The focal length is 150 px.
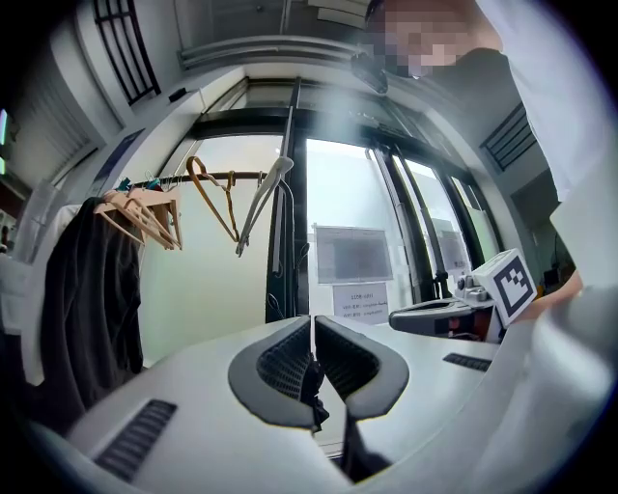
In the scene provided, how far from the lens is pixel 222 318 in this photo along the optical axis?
0.557 metres

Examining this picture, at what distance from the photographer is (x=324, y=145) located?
40.75 inches

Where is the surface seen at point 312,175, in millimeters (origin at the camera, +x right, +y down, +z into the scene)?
(16, -462, 897)

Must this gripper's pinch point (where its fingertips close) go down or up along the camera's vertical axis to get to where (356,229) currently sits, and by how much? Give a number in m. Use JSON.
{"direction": "up", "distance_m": 0.146}

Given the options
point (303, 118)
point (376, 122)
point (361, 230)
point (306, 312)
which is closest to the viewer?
point (306, 312)

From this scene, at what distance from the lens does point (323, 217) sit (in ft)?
2.597

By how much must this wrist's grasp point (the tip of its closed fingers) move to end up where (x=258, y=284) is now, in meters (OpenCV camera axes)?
(-0.244, 0.124, 0.521)

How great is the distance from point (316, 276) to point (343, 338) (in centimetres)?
61.0

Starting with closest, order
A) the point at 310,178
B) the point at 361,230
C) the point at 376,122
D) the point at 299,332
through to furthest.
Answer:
the point at 299,332
the point at 361,230
the point at 310,178
the point at 376,122

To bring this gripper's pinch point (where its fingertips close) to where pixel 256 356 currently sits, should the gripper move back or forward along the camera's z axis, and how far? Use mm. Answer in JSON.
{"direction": "back", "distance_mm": 55}

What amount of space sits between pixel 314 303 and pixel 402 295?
0.485 metres

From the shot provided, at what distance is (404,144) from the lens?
3.876 feet

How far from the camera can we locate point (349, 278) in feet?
2.261

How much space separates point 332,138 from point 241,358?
1419mm

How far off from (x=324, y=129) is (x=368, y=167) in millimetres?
539

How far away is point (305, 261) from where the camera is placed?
2.254 feet

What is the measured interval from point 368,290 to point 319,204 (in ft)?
1.781

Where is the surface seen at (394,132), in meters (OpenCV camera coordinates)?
(0.869, -1.165, 1.150)

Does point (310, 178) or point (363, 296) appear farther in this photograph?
point (310, 178)

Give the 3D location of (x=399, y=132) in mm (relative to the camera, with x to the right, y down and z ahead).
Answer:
(951, -1207, 1174)

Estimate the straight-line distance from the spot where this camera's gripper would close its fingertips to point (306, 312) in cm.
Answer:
55.3

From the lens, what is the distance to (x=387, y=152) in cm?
111.1

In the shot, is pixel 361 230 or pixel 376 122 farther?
pixel 376 122

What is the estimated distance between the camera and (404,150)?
3.942 ft

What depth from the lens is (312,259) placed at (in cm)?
70.2

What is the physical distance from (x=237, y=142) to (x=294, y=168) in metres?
0.679

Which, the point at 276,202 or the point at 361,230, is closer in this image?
the point at 276,202
